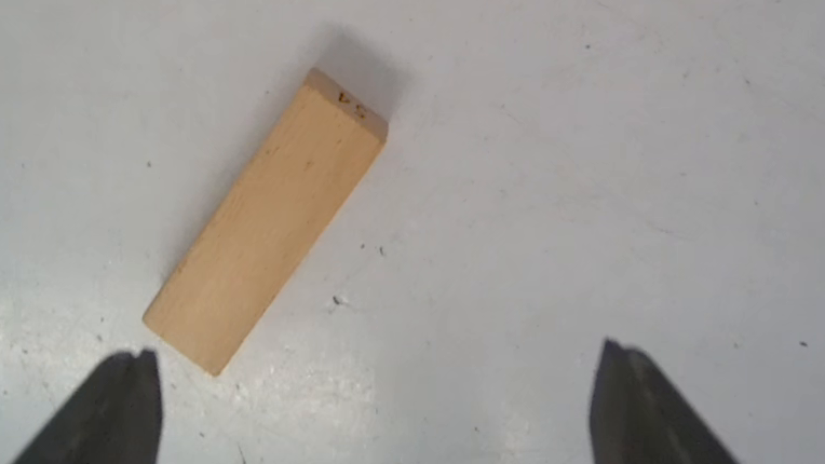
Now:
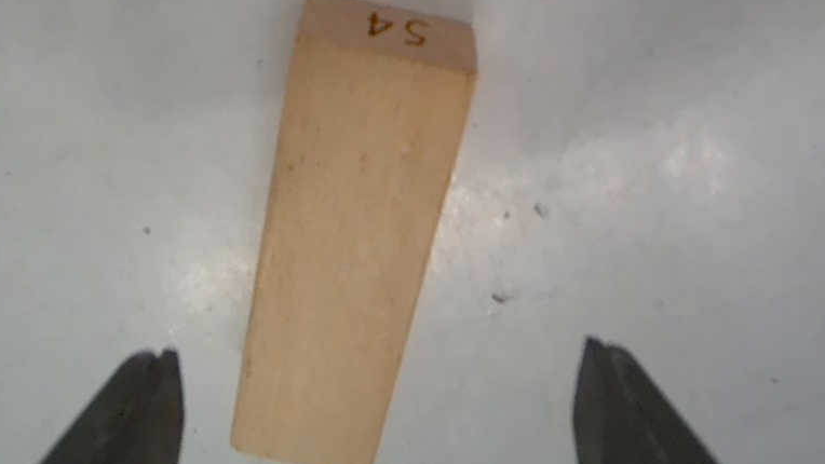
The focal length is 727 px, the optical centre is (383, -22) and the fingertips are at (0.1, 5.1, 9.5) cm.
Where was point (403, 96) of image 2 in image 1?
[343, 138]
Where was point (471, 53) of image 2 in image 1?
[384, 135]
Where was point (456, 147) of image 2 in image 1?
[357, 180]
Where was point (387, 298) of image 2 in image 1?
[283, 253]
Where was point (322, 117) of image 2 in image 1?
[297, 130]
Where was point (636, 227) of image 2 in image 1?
[431, 285]
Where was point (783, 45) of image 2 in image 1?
[541, 208]
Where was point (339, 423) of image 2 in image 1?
[216, 330]
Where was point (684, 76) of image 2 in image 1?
[485, 203]
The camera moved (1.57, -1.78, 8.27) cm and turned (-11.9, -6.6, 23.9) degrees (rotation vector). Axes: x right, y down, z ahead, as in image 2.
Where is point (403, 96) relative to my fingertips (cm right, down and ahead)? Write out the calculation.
Same point in image 1: (343, 138)
Lens distortion: small
Without the rotation = (343, 138) rotated by (11.9, 6.6, -23.9) degrees = (461, -26)
Parallax in y = -26 - 96 = -122 px
Pixels from centre = -26 - (-22) = -4 px
Depth = (focal length × move down - pixels from centre × move ahead) / parallax = (727 × (-1.78) - (-4) × 8.27) / (-122) = (-1294.06 - (-33.08)) / (-122) = -1260.98 / (-122) = 10.3 cm
Right of the camera = (x - centre x) × depth / focal length = (403 - 383) × 10.3 / 727 = 0.3 cm
Down from the camera = (y - centre y) × depth / focal length = (96 - (-22)) × 10.3 / 727 = 1.7 cm
From the fingertips = (right, down, depth) - fingertips = (0.3, 1.7, 10.3) - (0.1, 5.1, 9.5) = (0.2, -3.4, 0.8) cm
Would the fingertips close on that exact spot? no
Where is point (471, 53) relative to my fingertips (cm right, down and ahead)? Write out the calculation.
Same point in image 1: (384, 135)
Lens distortion: small, but non-square pixels can throw off triangulation
Depth ≈ 10.0 cm
Right of the camera = (x - centre x) × depth / focal length = (471 - 383) × 10.0 / 727 = 1.2 cm
Down from the camera = (y - centre y) × depth / focal length = (53 - (-22)) × 10.0 / 727 = 1.0 cm
From the fingertips = (right, down, depth) - fingertips = (1.2, 1.0, 10.0) - (0.1, 5.1, 9.5) = (1.1, -4.1, 0.5) cm
Would the fingertips close on that exact spot? no
